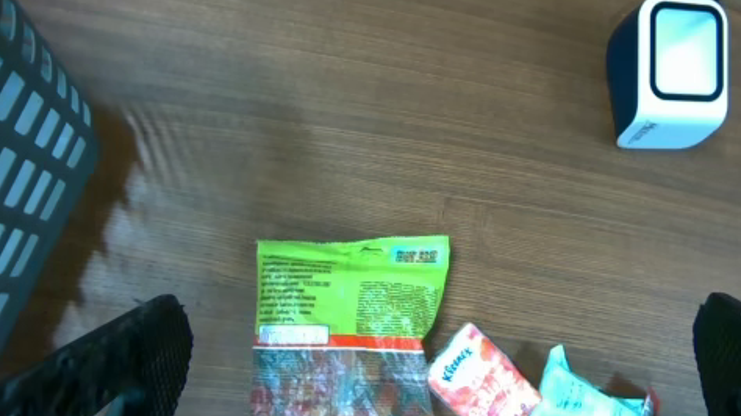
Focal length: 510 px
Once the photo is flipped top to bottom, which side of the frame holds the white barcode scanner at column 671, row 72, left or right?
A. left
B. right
B
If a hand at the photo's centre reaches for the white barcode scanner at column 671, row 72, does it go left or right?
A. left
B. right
B
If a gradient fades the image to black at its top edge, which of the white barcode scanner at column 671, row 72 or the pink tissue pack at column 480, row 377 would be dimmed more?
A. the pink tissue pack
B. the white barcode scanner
B
